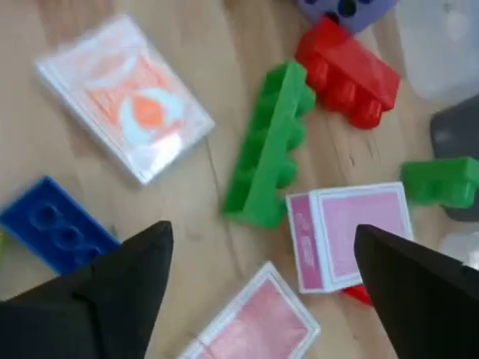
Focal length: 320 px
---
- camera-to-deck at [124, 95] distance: 7.8 in
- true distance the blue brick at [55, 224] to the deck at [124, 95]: 3.3 in
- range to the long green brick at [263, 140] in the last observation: 9.0 in
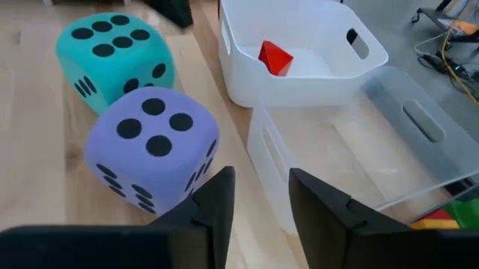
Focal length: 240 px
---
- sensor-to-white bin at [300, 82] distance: 11.0 in
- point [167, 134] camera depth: 6.8 in
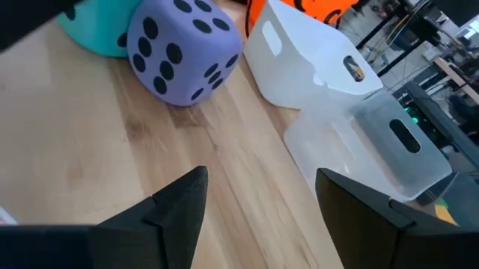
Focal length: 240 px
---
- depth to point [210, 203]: 8.0 in
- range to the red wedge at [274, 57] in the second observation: 12.7 in
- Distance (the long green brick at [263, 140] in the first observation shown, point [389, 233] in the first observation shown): 5.6 in
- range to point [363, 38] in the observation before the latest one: 13.1 in
